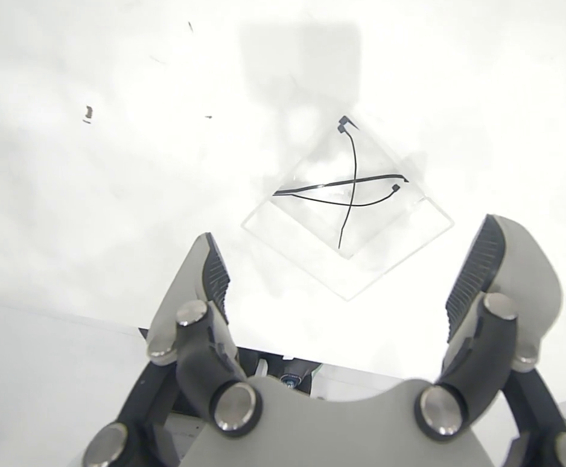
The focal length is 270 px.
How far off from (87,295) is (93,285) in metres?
0.017

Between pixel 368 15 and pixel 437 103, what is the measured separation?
0.201ft

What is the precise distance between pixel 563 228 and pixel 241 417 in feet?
0.806

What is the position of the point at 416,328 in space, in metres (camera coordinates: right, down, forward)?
(0.134, 0.095, 0.250)

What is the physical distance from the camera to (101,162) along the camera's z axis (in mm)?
215

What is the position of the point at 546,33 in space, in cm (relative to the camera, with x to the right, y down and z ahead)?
(13.9, -10.7, 11.0)

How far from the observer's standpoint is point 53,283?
298mm

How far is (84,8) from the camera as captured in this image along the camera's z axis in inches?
6.41

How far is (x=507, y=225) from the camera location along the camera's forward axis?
0.268ft

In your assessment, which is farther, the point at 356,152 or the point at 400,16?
the point at 356,152

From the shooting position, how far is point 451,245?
19.2cm

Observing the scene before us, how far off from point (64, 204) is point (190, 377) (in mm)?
224

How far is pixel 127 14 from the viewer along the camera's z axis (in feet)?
0.522

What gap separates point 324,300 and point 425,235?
4.32 inches

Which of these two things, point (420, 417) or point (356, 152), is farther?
point (356, 152)

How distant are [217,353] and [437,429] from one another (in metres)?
0.056

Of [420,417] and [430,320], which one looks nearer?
[420,417]

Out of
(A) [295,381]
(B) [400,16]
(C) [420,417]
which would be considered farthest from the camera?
(A) [295,381]

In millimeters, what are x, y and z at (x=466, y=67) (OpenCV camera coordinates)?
(104, -95, 128)

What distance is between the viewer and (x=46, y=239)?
26.7cm

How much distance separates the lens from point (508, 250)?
7.5 cm

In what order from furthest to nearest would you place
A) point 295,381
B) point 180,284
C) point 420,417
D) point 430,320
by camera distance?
point 295,381
point 430,320
point 180,284
point 420,417

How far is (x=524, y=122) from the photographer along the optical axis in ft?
0.440
